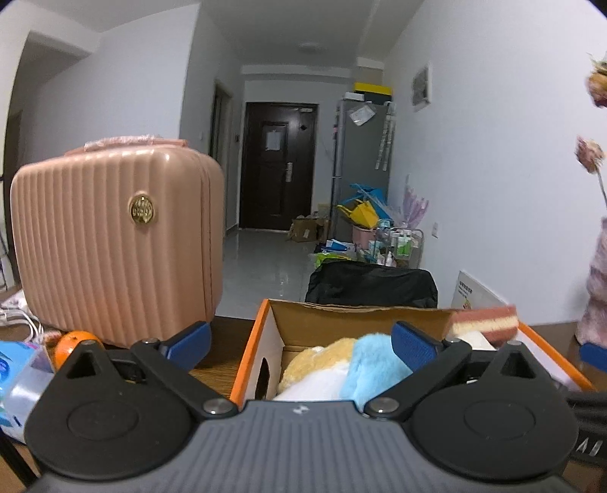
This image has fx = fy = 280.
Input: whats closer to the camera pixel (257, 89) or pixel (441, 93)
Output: Pixel (257, 89) and pixel (441, 93) differ in depth, and the closer of them is pixel (441, 93).
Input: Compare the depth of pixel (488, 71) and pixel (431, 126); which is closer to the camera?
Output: Looking at pixel (488, 71) and pixel (431, 126), what sits nearer the lens is pixel (488, 71).
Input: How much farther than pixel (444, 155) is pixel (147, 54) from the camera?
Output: Depth-wise, pixel (147, 54) exceeds pixel (444, 155) by 45 centimetres.
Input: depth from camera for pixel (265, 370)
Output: The z-distance from the camera to pixel (265, 370) is 25 centimetres.
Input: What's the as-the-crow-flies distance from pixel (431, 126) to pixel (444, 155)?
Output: The distance separating pixel (431, 126) and pixel (444, 155) is roughly 32 centimetres.
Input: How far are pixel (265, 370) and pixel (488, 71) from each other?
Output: The distance separating pixel (265, 370) and pixel (488, 71) is roughly 147 centimetres.
